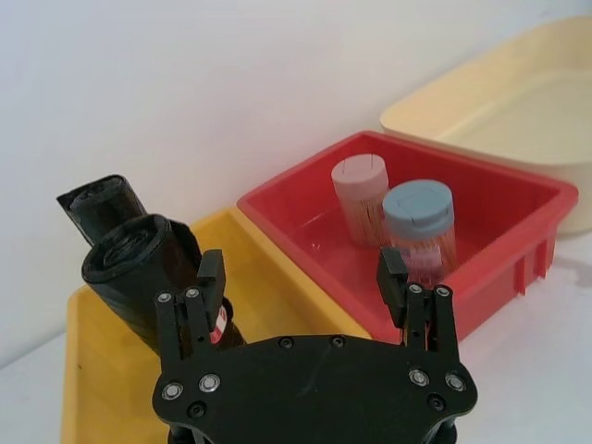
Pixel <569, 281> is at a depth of 272 mm.
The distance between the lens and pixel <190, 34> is 350 mm.
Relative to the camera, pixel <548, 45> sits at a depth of 529 mm.
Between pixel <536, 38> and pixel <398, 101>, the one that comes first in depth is pixel <398, 101>.
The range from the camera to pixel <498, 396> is 219 mm.
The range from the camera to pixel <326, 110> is 450 mm.
